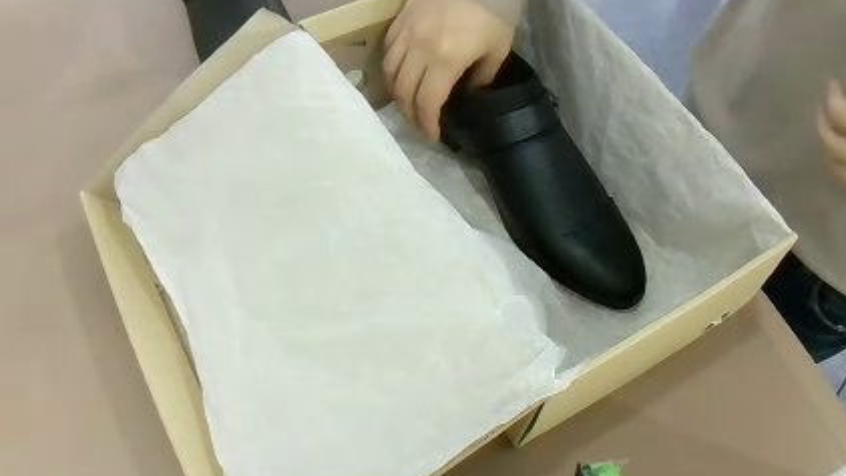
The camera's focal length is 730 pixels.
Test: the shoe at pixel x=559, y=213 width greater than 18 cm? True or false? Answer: False.
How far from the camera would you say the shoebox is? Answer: About 51.4 cm.
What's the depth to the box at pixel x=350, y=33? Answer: About 55.2 cm.
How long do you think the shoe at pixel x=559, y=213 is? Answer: About 19.8 cm.
